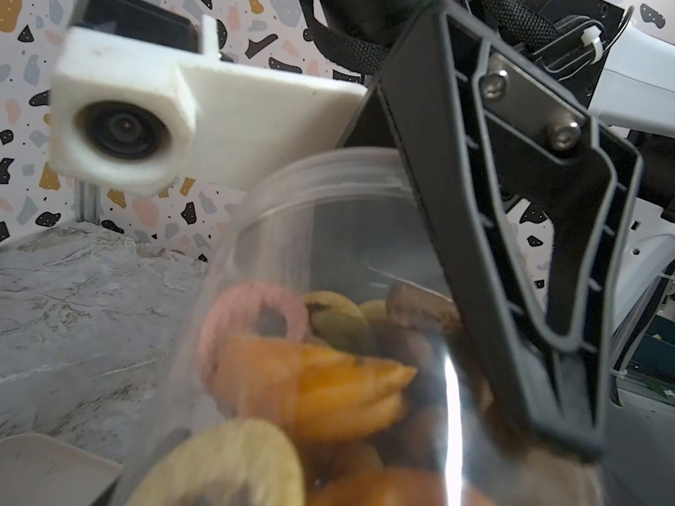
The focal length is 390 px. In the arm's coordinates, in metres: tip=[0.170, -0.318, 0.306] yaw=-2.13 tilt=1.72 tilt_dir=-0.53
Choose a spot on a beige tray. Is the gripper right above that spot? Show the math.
Beige tray: pixel (10, 499)
Where the gripper would land: (370, 445)
Offset right in the image ~ -0.234 m
Offset up in the image ~ 0.165 m (measured parallel to the ground, though from here the point appears below the landing spot)
Image right, in the arm's axes = (cos(yaw), sin(yaw)) = (cos(-2.13), sin(-2.13)) = (-0.531, -0.848)
Image up, in the arm's axes = (-sin(yaw), cos(yaw)) = (0.848, -0.531)
Move = offset right * image right + offset up * image up = -0.234 * (-0.531, -0.848) + 0.165 * (0.848, -0.531) = (0.264, 0.111) m
Target = tip + move = (0.170, -0.318) + (0.264, 0.111) = (0.434, -0.207) m
Length of the move = sqrt(0.264**2 + 0.111**2) = 0.286 m
Lined up (within 0.02 m)? 0.286 >= 0.02, so no
